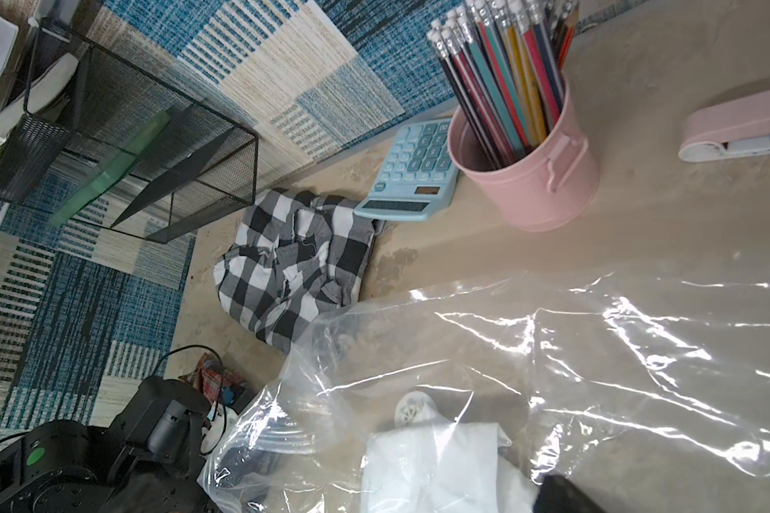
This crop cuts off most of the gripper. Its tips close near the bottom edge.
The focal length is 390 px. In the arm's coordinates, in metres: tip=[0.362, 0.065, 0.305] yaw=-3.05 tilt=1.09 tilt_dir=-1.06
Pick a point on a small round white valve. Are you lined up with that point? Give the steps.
Small round white valve: pixel (415, 406)
Spot straight below the gripper: (585, 505)
Offset right in the picture ~ -0.141 m
Offset up in the picture ~ 0.086 m
Picture right, in the arm's axes = (cos(yaw), sin(yaw)) = (cos(-3.05), sin(-3.05)) = (-0.996, -0.091)
Picture up, in the arm's axes = (-sin(yaw), cos(yaw)) = (0.091, -0.996)
Move = offset right * picture right + offset up * picture up = -0.141 * (-0.996, -0.091) + 0.086 * (0.091, -0.996) = (0.148, -0.073) m
Target = tip + move = (0.362, 0.065) + (0.148, -0.073) = (0.510, -0.008) m
Length of the move = sqrt(0.148**2 + (-0.073)**2) = 0.165 m
Lined up (within 0.02 m)? 0.165 >= 0.02, so no
